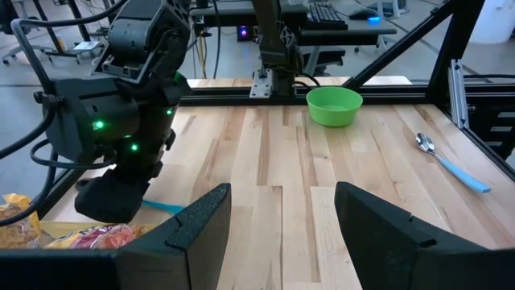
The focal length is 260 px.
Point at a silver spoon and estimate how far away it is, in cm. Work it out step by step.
Location: (424, 143)
Edges: (416, 136), (485, 193)
Size in the image = √((485 - 416)² + (193 - 136)²) = 89 px
Actual size ≈ 15.1 cm
Depth = focal length × actual size / size in the image = 260 × 15.1 / 89 = 44.1 cm
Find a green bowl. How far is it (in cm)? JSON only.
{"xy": [335, 101], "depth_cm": 61.2}
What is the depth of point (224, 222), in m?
0.091
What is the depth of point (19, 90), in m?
3.225
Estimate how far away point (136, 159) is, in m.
0.321
